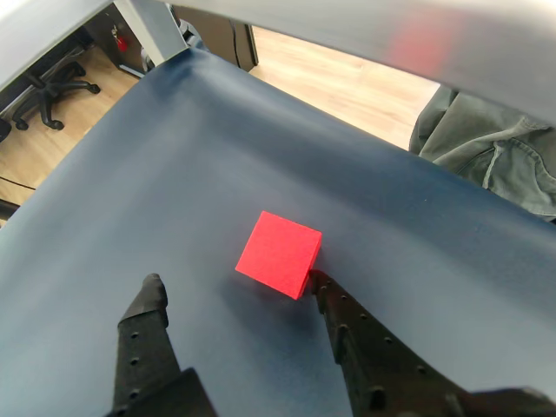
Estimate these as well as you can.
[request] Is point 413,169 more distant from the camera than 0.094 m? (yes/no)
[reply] yes
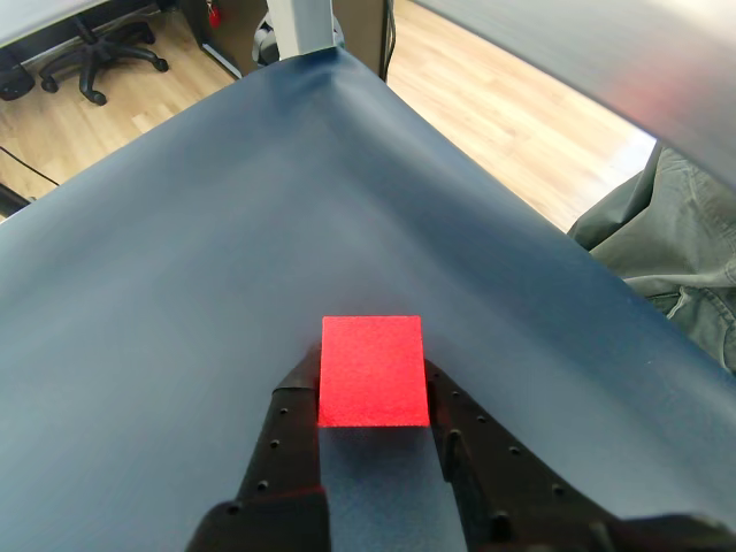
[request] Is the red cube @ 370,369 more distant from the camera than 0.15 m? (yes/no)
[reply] no
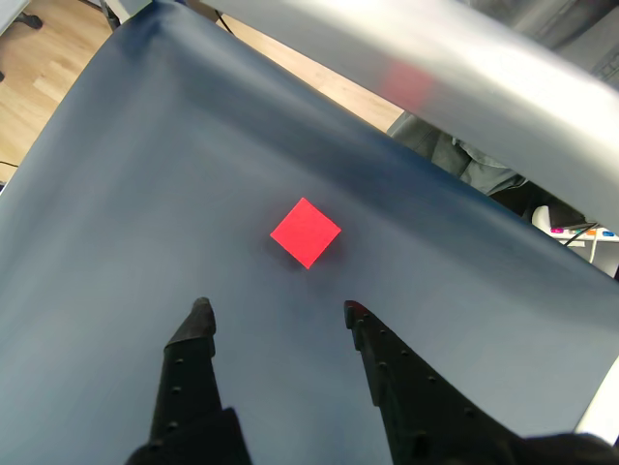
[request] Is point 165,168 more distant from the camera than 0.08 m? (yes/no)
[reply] yes
